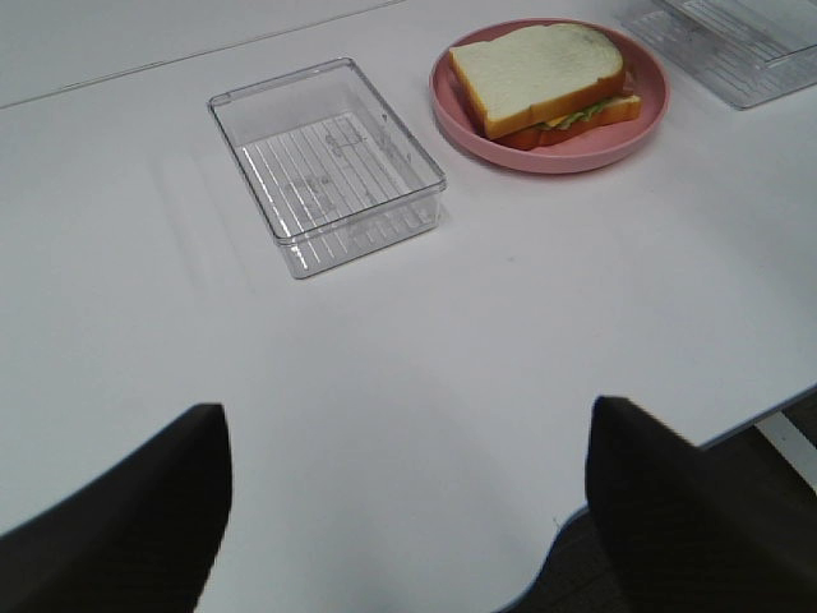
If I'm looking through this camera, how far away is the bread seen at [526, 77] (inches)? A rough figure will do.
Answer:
21
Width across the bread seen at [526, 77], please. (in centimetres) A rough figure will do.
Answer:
14
